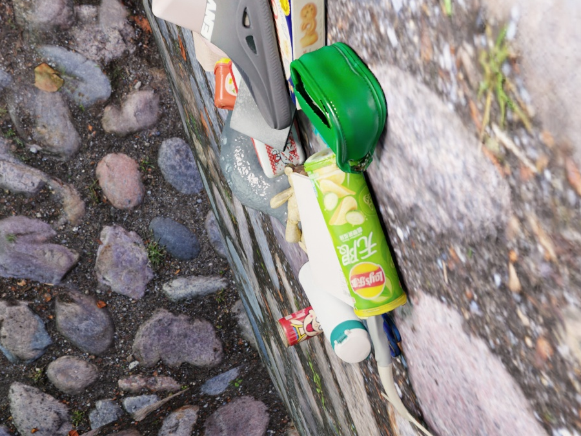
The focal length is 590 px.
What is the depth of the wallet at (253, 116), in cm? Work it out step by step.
Edges: (234, 102), (290, 128)
Physical size across the view ~ 9.2 cm
Size in pixels = sqrt((290 - 234)**2 + (128 - 102)**2) = 62 px
Depth = focal length * physical size / size in pixels = 590 * 9.2 / 62 = 87.5 cm
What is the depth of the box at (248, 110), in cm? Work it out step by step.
Edges: (232, 65), (302, 162)
Physical size across the view ~ 19.5 cm
Size in pixels = sqrt((302 - 232)**2 + (162 - 65)**2) = 120 px
Depth = focal length * physical size / size in pixels = 590 * 19.5 / 120 = 95.9 cm
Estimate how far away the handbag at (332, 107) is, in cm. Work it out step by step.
Edges: (299, 56), (369, 166)
Physical size across the view ~ 14.9 cm
Size in pixels = sqrt((369 - 299)**2 + (166 - 56)**2) = 130 px
Depth = focal length * physical size / size in pixels = 590 * 14.9 / 130 = 67.6 cm
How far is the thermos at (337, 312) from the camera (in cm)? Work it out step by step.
Edges: (305, 263), (362, 360)
Physical size across the view ~ 19.1 cm
Size in pixels = sqrt((362 - 305)**2 + (360 - 263)**2) = 113 px
Depth = focal length * physical size / size in pixels = 590 * 19.1 / 113 = 99.7 cm
